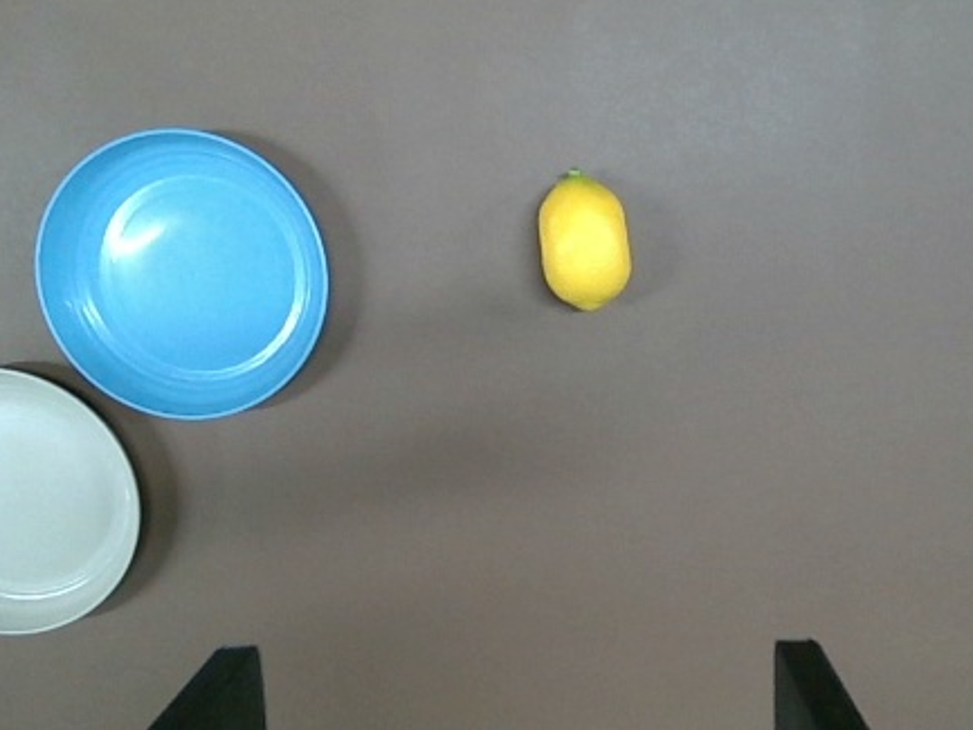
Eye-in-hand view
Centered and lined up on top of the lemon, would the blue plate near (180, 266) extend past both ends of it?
Yes.
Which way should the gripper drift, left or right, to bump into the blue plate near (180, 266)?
Left.
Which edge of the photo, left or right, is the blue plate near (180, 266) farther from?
Right.
